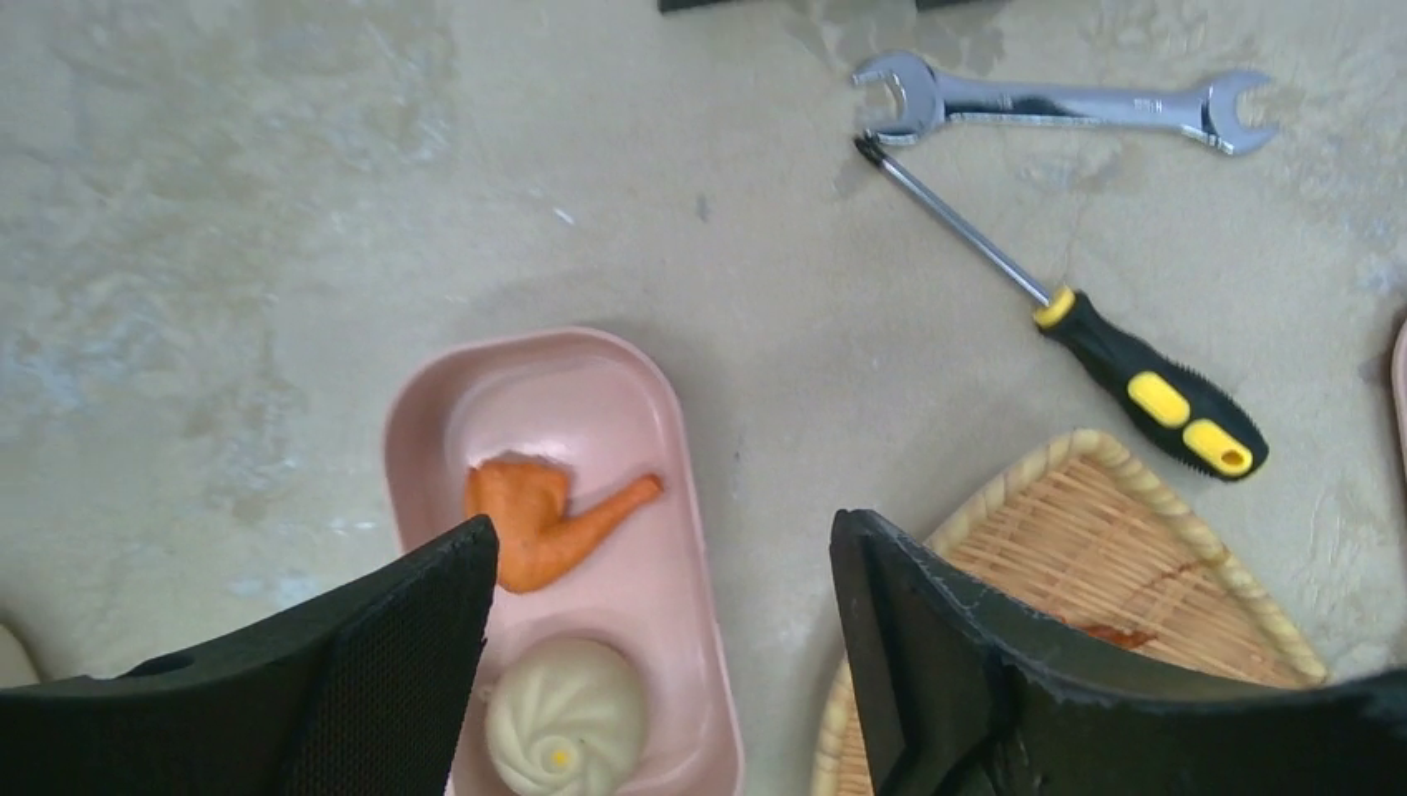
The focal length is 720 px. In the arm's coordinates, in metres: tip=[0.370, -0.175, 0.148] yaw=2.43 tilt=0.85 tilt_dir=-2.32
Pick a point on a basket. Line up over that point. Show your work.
Basket: pixel (1077, 531)
Spot straight below the gripper: (675, 469)
Offset right in the picture ≈ 0.153 m
Offset up in the picture ≈ -0.023 m
Picture right, in the arm's axes = (cos(yaw), sin(yaw)) = (cos(2.43), sin(2.43)) = (-0.757, 0.653)
Picture up, in the arm's axes = (-sin(yaw), cos(yaw)) = (-0.653, -0.757)
Move = offset right × picture right + offset up × picture up = 0.153 × (-0.757, 0.653) + (-0.023) × (-0.653, -0.757) = (-0.101, 0.117) m
Goal = tip + move = (0.370, -0.175) + (-0.101, 0.117) = (0.269, -0.058) m
Distance to move = √((-0.101)² + 0.117²) = 0.155 m
Lined up before moving (within 0.02 m)? 0.155 ≥ 0.02, so no
